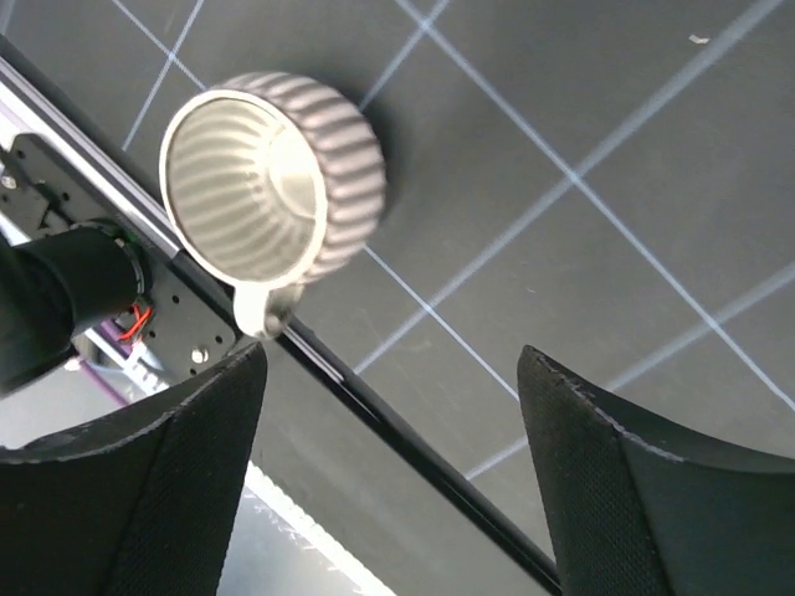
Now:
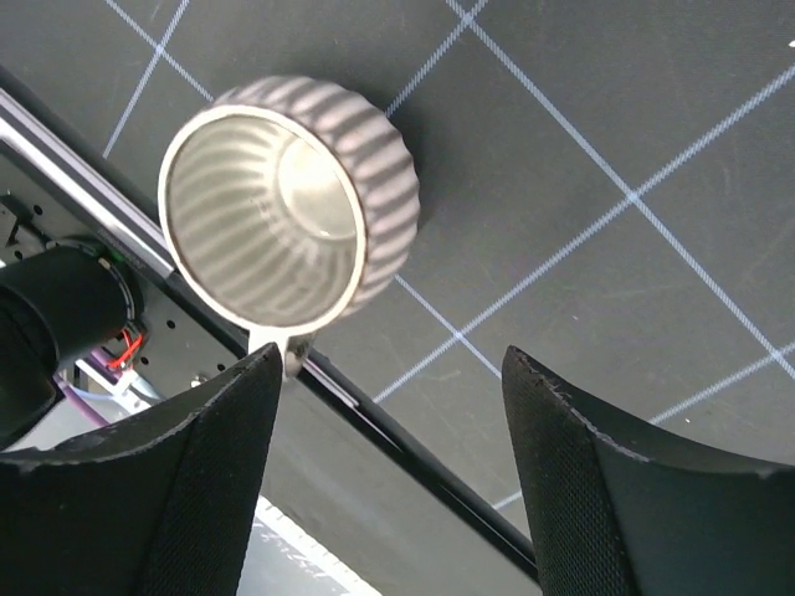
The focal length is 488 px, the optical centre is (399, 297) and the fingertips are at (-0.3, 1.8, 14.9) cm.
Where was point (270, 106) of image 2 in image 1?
[249, 90]
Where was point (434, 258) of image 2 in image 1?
[403, 236]
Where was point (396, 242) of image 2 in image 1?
[359, 209]
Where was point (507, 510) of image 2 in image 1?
[479, 481]
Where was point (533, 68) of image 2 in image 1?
[483, 66]
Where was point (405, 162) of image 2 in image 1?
[367, 142]
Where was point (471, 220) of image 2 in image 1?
[434, 200]
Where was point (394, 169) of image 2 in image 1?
[355, 146]
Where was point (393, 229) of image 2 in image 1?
[354, 197]
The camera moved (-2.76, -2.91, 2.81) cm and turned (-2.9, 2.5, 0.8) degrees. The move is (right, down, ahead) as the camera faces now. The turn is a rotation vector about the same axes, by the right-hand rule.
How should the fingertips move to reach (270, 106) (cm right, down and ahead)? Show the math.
In image 1: (249, 90)
Lens distortion: small
Without the rotation = (249, 90) rotated by (2.9, -2.5, -0.8) degrees = (218, 59)
Disparity in x = 218 - 270 = -52 px
Pixels from centre = 218 - 399 = -181 px
Depth = (focal length * move right - pixels from centre * move ahead) / disparity = (488 * (-2.76) - (-181) * 2.81) / (-52) = (-1346.88 - (-508.61)) / (-52) = -838.27 / (-52) = 16.1 cm
Right of the camera = (x - centre x) * depth / focal length = (270 - 399) * 16.1 / 488 = -4.3 cm
Down from the camera = (y - centre y) * depth / focal length = (106 - 297) * 16.1 / 488 = -6.3 cm
From the fingertips = (right, down, depth) - fingertips = (-4.3, -6.3, 16.1) - (-0.3, 1.8, 14.9) = (-4.0, -8.1, 1.2) cm
Between the fingers? no
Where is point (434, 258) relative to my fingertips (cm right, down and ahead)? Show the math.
In image 1: (403, 236)
Lens distortion: small
Without the rotation = (403, 236) rotated by (2.9, -2.5, -0.8) degrees = (381, 211)
Disparity in x = 381 - 434 = -53 px
Pixels from centre = 381 - 399 = -18 px
Depth = (focal length * move right - pixels from centre * move ahead) / disparity = (488 * (-2.76) - (-18) * 2.81) / (-53) = (-1346.88 - (-50.58)) / (-53) = -1296.3 / (-53) = 24.5 cm
Right of the camera = (x - centre x) * depth / focal length = (434 - 399) * 24.5 / 488 = 1.8 cm
Down from the camera = (y - centre y) * depth / focal length = (258 - 297) * 24.5 / 488 = -2.0 cm
From the fingertips = (right, down, depth) - fingertips = (1.8, -2.0, 24.5) - (-0.3, 1.8, 14.9) = (2.1, -3.8, 9.6) cm
Between the fingers? no
